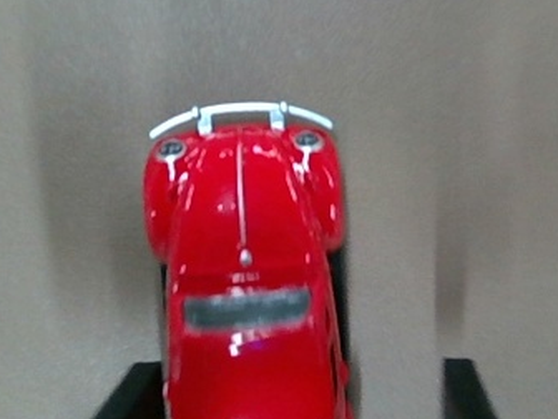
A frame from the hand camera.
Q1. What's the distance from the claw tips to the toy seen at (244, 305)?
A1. Estimated at 0.045 meters.

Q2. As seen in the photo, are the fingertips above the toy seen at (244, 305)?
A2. No.

